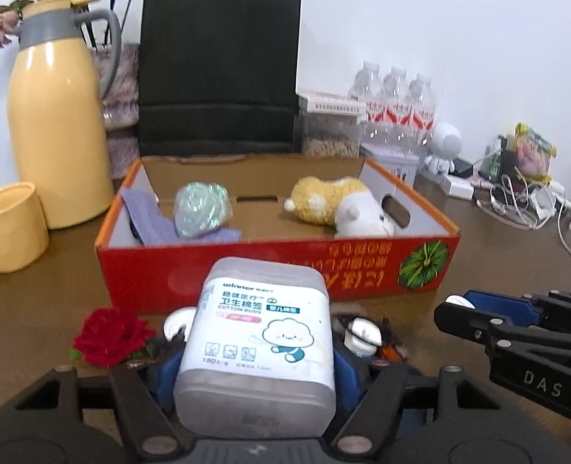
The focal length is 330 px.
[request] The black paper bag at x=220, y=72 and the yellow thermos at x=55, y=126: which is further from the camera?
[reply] the black paper bag
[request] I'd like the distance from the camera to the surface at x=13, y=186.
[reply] 31.7 centimeters
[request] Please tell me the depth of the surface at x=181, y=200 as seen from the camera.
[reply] 35.3 centimeters
